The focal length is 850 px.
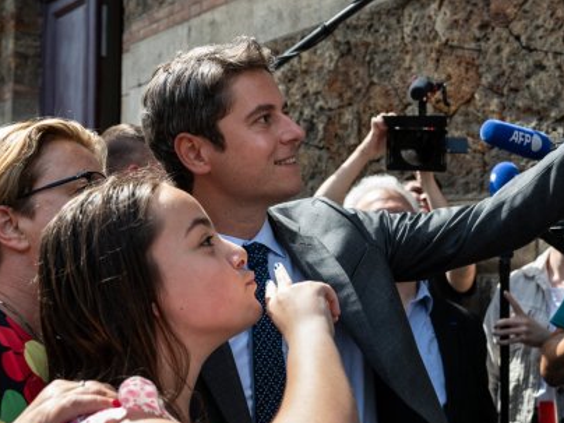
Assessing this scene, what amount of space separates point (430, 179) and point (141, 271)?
7.30 feet

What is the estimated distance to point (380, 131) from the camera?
2905 mm

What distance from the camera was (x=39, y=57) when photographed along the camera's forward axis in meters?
8.18

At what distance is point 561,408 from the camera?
2864mm

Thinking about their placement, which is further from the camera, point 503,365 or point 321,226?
point 503,365

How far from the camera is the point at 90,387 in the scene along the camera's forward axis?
1.15 meters

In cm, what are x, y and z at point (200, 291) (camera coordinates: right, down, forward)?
(-12, 12, 129)

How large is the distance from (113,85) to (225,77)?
19.8 feet

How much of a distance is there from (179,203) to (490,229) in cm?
87

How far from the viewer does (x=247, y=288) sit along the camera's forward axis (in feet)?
4.39

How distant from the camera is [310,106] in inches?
184

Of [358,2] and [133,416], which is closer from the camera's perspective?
[133,416]

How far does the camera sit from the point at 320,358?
3.87ft

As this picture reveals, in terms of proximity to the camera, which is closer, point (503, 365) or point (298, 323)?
point (298, 323)

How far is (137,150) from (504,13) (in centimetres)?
172

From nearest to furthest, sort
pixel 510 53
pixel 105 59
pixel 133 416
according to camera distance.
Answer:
1. pixel 133 416
2. pixel 510 53
3. pixel 105 59

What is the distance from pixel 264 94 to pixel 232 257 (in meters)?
0.76

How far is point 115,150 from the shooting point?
293 centimetres

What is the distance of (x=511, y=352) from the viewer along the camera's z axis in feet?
10.4

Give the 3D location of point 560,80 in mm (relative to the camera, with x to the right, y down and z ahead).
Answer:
(1109, -522, 3349)

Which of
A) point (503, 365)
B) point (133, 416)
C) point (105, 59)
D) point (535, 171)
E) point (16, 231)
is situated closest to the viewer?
point (133, 416)

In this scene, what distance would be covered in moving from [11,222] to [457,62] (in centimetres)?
268

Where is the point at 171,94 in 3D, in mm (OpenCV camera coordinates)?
(-267, -283, 2070)
